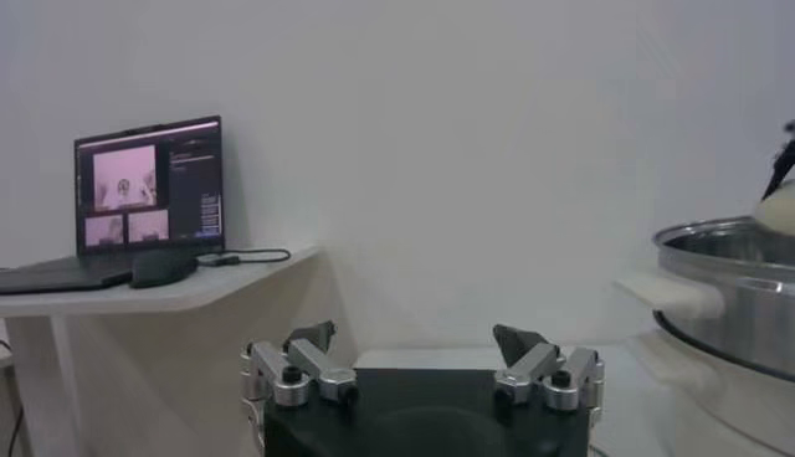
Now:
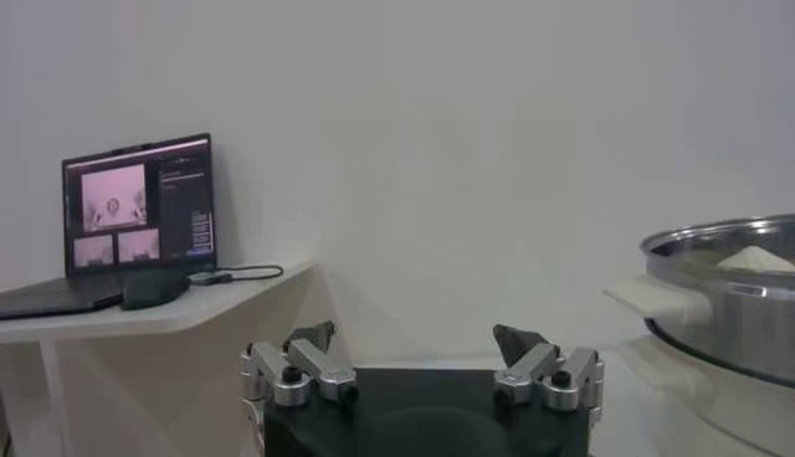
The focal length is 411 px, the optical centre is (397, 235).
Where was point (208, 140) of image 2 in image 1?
[218, 123]
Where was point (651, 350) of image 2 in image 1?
[659, 344]
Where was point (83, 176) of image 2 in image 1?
[95, 156]
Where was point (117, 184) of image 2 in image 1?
[128, 164]
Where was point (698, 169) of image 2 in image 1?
[715, 163]
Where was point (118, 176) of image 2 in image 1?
[129, 157]
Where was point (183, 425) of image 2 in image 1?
[189, 403]
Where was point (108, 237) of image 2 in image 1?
[119, 217]
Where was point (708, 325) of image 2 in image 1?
[720, 320]
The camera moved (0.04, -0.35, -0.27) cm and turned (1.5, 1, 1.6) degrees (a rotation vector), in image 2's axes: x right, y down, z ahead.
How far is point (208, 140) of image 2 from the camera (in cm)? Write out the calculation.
Same point in image 1: (218, 123)
Lens distortion: small
With the camera's turn undone = (218, 123) rotated by (-1.5, -1, -1.6) degrees = (208, 139)
Shift in y = 139 - 140 = -1 px, too small to triangulate
Depth by eye: about 78.2 cm
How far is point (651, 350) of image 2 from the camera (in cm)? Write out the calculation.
Same point in image 1: (659, 344)
Lens distortion: small
With the camera's turn undone = (659, 344) rotated by (-1.5, -1, -1.6) degrees = (654, 347)
Shift in x = 654 - 651 = 3 px, too small to triangulate
Depth by eye: about 34.2 cm
